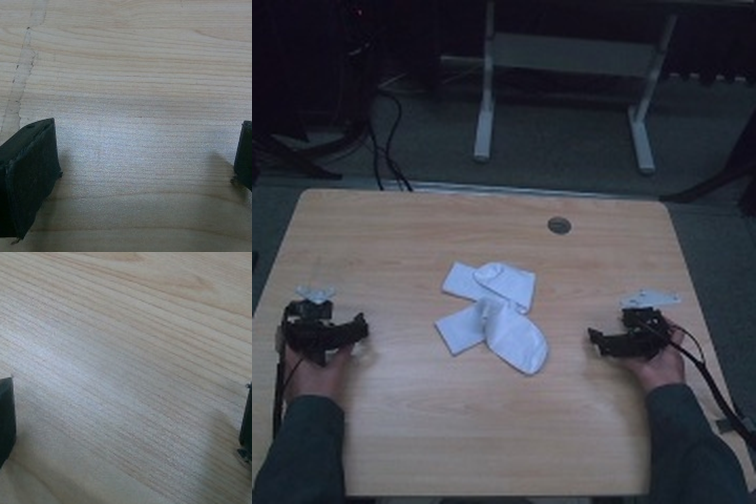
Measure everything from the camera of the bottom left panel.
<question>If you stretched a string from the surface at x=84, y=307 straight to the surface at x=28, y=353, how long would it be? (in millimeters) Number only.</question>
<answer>33</answer>
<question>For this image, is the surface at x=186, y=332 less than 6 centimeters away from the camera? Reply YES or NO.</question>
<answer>NO</answer>
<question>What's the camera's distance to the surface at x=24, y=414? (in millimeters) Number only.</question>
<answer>103</answer>
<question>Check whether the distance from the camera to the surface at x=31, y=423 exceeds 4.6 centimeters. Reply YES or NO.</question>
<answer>YES</answer>
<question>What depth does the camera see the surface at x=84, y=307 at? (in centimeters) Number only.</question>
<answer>13.0</answer>
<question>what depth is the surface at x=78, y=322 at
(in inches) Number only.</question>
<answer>4.9</answer>
